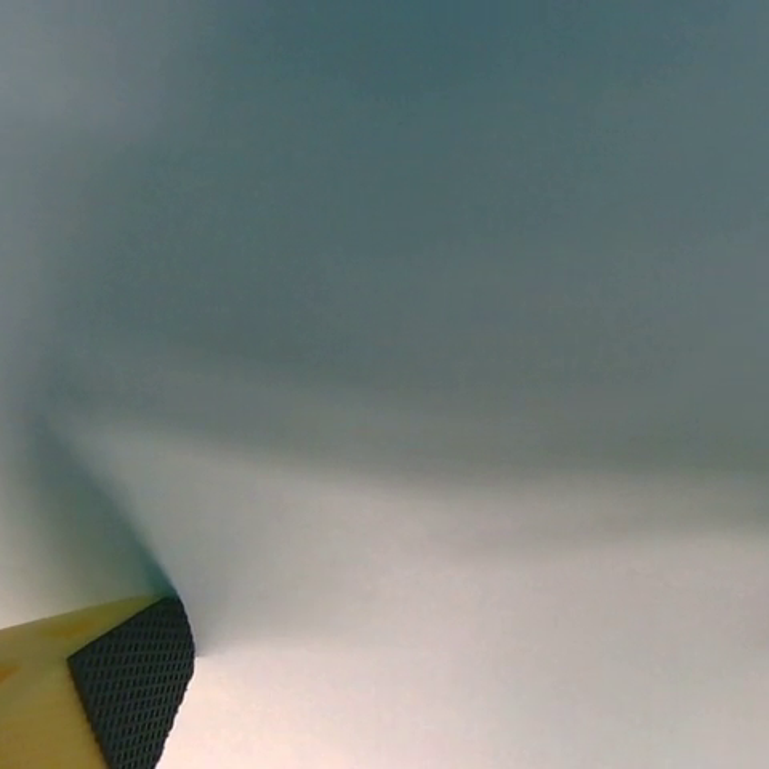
What move in the plane perpendicular to the gripper's axis makes the tool tip face the paper at [475, 545] head-on in centimetres?
Answer: 0.2 centimetres left, then 1.6 centimetres up
